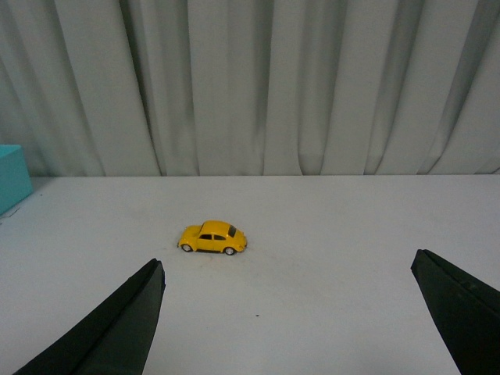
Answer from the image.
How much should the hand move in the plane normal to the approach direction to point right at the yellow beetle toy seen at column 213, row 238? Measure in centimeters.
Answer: Left 6.3 centimeters, down 22.2 centimeters.
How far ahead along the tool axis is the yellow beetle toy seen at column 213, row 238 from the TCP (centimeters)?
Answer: Roughly 28.8 centimeters.
